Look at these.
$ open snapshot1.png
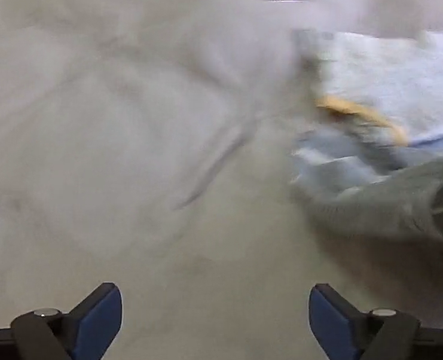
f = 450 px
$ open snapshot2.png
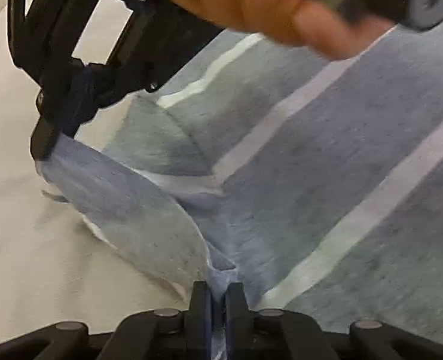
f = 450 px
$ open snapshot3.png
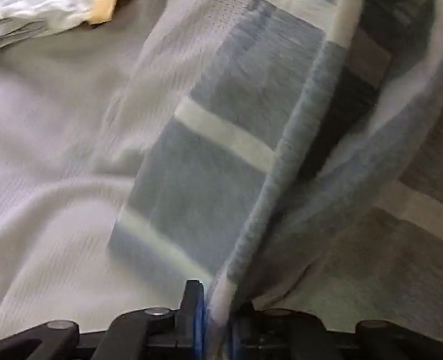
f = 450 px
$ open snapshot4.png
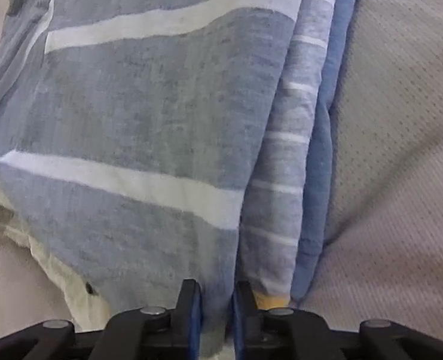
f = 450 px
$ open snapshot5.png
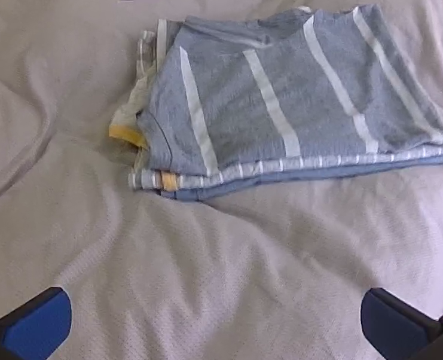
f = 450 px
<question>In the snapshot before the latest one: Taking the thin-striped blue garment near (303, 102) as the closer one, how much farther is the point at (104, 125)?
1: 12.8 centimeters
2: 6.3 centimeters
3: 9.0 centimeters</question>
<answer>2</answer>
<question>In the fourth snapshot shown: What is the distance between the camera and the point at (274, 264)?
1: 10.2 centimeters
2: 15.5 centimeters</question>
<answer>2</answer>
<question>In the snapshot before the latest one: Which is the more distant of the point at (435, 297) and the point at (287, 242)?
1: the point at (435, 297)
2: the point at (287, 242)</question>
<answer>2</answer>
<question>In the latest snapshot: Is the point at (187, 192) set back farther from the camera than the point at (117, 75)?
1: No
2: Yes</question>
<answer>1</answer>
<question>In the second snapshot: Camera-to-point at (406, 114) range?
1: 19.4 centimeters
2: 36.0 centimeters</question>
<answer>1</answer>
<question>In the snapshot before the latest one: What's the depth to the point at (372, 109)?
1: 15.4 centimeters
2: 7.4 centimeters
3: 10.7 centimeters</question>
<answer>1</answer>
